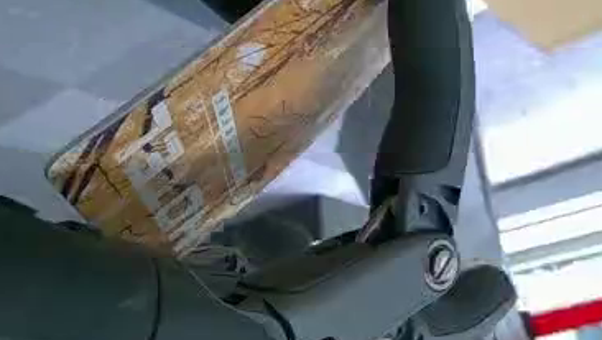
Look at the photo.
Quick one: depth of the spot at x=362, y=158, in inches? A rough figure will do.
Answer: 52 in, roughly.
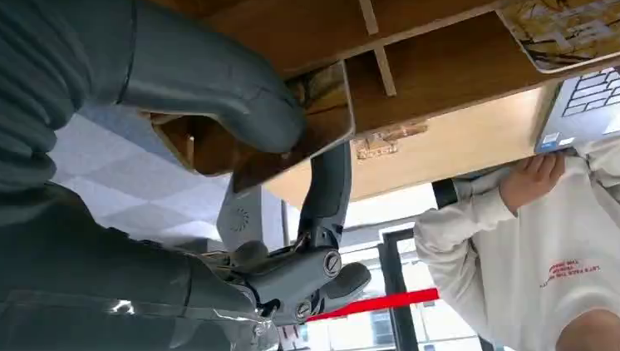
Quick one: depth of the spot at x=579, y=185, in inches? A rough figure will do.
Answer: 32 in, roughly.
